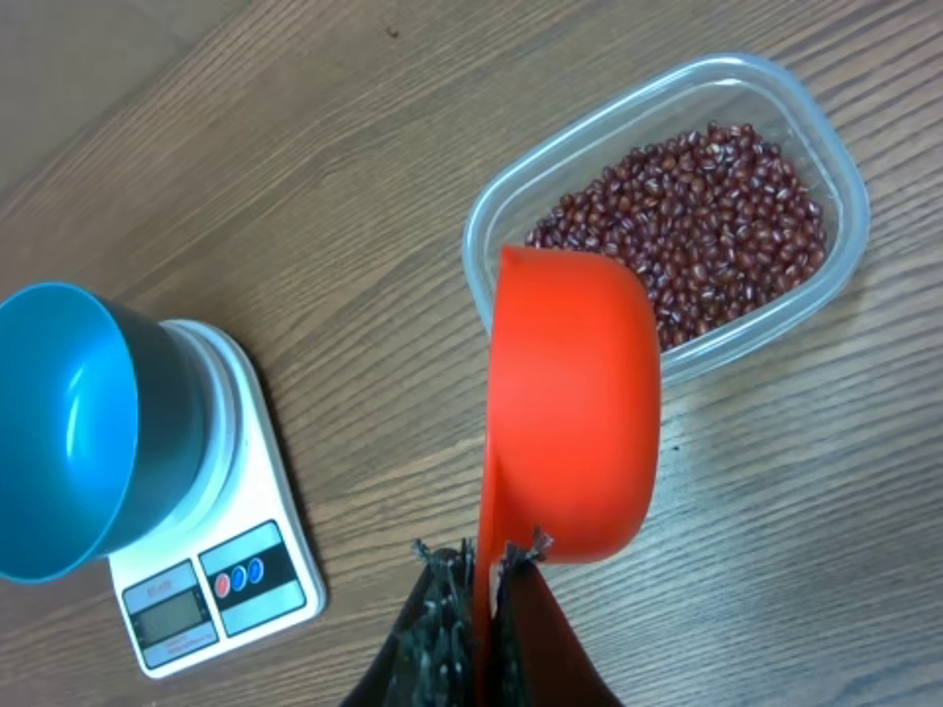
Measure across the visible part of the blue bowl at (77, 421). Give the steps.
Real size ≈ 16.4 cm
Edge pixels: (4, 577), (129, 310)
Size in the image = sqrt((129 - 4)^2 + (577 - 310)^2) = 295 px
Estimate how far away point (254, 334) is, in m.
0.433
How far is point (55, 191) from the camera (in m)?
0.541
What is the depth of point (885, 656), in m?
0.274
